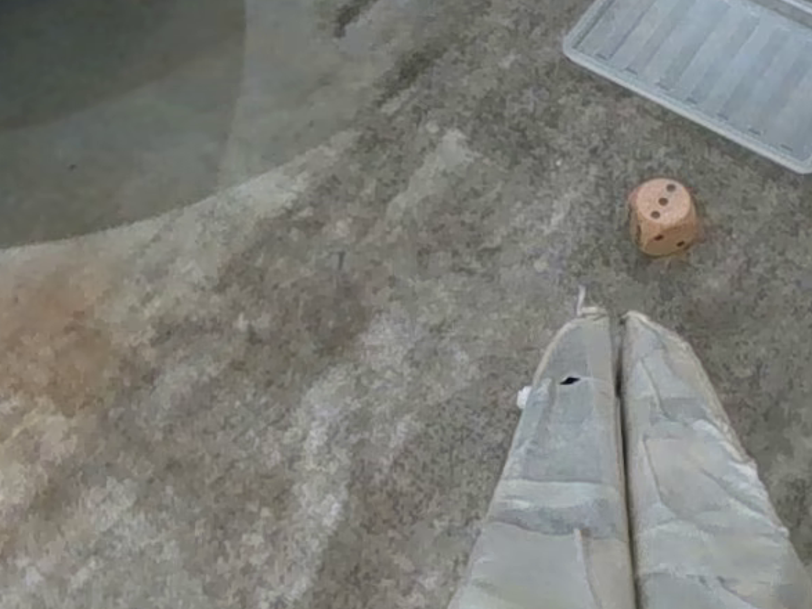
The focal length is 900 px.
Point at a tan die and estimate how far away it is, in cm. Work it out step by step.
Location: (664, 216)
Opposite edges: (655, 179), (671, 255)
Apparent size = √((671 − 655)² + (255 − 179)²) = 78 px
Actual size ≈ 6.5 cm
Distance = focal length × actual size / apparent size = 900 × 6.5 / 78 = 75.0 cm
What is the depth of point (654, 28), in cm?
88.1
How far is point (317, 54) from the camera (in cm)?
87.1
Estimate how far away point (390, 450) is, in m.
0.719
